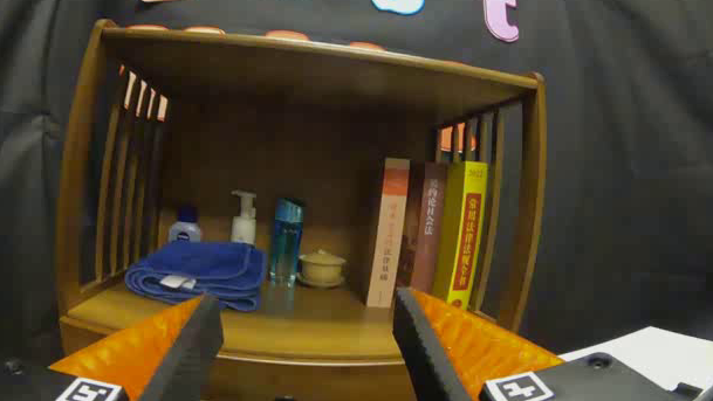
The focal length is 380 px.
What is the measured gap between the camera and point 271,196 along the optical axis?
78.5cm

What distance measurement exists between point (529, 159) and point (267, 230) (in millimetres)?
533

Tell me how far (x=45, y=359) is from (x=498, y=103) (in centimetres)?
152.9

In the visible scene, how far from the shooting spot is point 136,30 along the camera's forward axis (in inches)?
15.06

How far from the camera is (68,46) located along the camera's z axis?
2.825 feet

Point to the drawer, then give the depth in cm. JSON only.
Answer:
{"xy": [294, 381], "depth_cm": 41.3}

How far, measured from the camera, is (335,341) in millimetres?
486

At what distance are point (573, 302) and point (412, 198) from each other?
115.0cm

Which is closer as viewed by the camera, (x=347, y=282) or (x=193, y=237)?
(x=193, y=237)

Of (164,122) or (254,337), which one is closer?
(254,337)

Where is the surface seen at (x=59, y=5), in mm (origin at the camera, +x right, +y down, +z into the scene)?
(-995, -728, 833)

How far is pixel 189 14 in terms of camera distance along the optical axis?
0.982m

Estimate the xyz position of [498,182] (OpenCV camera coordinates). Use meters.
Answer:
(0.226, -0.026, 0.583)

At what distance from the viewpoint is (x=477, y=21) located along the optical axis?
128.5 centimetres

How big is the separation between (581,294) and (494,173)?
1.147m

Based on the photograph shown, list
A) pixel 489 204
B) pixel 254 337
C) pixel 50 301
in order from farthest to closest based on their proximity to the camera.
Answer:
pixel 50 301 > pixel 489 204 > pixel 254 337

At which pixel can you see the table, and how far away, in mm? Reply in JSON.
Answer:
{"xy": [306, 329], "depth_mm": 520}

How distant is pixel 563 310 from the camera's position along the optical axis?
1.336 meters

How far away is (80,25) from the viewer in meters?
0.866
